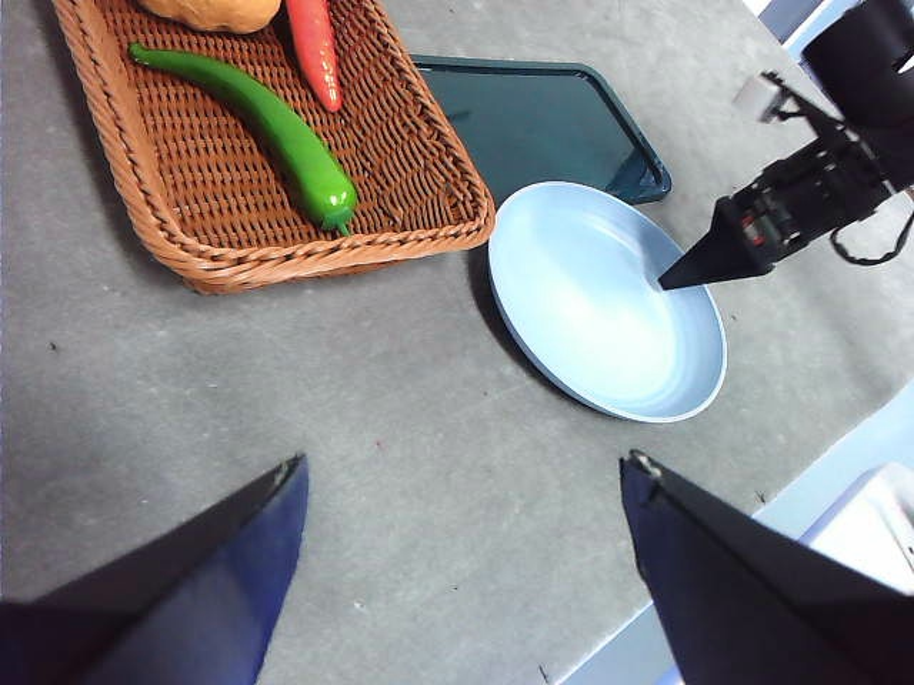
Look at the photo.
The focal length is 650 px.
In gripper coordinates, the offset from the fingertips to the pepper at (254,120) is 12 centimetres to the left, 6 centimetres up and 28 centimetres forward.
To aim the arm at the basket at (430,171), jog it 2 centimetres to the left and 3 centimetres up.
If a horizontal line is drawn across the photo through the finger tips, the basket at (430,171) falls above it.
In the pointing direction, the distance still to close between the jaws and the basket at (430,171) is 30 centimetres.
